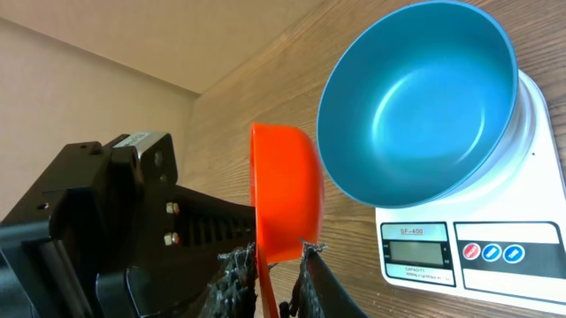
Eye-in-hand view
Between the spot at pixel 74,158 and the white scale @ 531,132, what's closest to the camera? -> The spot at pixel 74,158.
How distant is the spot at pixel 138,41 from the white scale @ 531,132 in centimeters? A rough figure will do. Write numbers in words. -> Seventy-two centimetres.
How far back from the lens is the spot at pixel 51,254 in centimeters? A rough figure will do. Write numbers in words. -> Eight centimetres.
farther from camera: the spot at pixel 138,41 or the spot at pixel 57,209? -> The spot at pixel 138,41.
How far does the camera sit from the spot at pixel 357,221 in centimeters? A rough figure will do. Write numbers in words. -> Thirty-five centimetres.
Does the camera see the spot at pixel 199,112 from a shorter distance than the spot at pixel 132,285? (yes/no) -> No.
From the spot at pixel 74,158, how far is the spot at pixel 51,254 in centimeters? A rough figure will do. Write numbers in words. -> Four centimetres.
